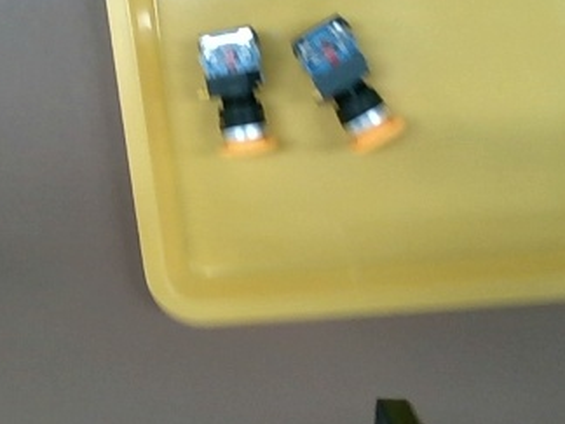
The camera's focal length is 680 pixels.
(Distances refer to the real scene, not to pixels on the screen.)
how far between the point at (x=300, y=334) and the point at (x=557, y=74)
Around 23.9 centimetres.
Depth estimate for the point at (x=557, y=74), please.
Around 43.3 centimetres.
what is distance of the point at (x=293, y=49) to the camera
Around 40.4 centimetres.
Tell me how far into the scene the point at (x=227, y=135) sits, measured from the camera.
Around 41.2 centimetres.
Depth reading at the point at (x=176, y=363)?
Around 48.7 centimetres.
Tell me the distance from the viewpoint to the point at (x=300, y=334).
Around 47.9 centimetres.
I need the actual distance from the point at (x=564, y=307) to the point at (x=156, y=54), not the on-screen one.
Around 31.9 centimetres.
